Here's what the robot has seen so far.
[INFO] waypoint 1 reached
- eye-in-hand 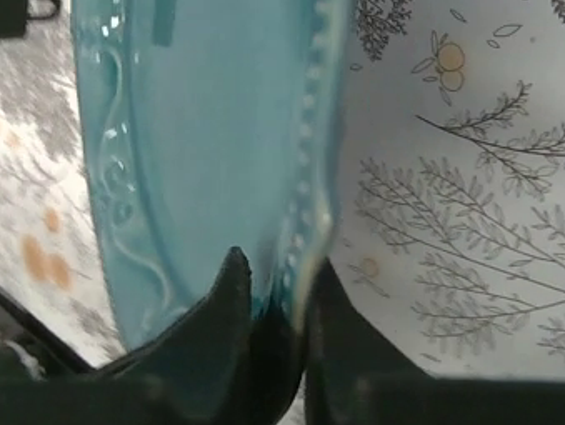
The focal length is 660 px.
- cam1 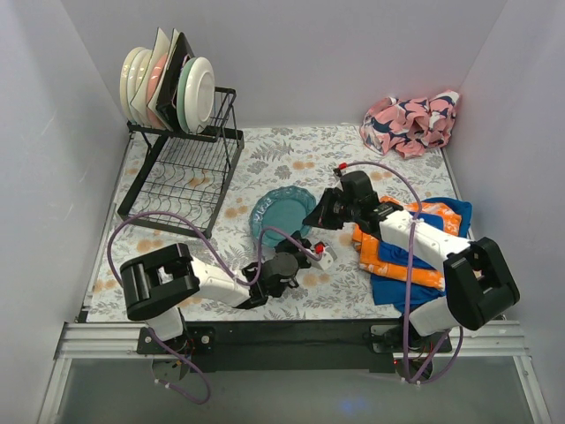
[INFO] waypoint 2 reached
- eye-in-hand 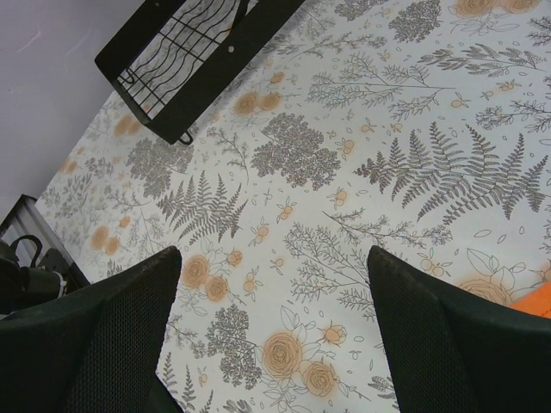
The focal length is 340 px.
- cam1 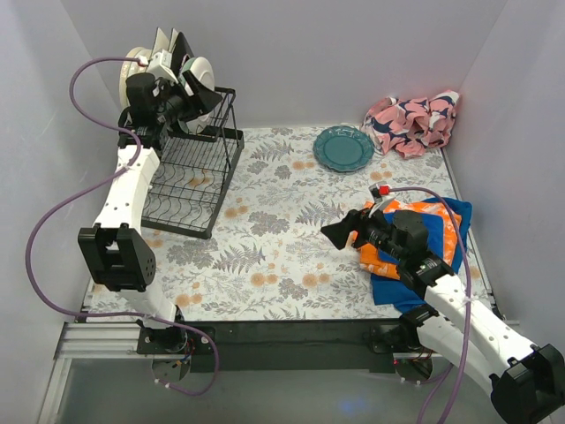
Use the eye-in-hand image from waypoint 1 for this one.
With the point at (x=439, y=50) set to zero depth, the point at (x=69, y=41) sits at 6 inches.
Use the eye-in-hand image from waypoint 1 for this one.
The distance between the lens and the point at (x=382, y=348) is 4 inches.
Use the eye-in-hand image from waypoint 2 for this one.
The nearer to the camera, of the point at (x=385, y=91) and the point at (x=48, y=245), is the point at (x=385, y=91).
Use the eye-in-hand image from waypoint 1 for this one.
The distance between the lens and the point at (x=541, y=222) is 8 inches.
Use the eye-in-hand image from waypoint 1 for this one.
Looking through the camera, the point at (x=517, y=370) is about 9 inches away.
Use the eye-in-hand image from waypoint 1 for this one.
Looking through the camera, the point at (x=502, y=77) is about 8 inches away.
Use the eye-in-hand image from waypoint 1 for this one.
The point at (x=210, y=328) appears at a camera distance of 4 inches.
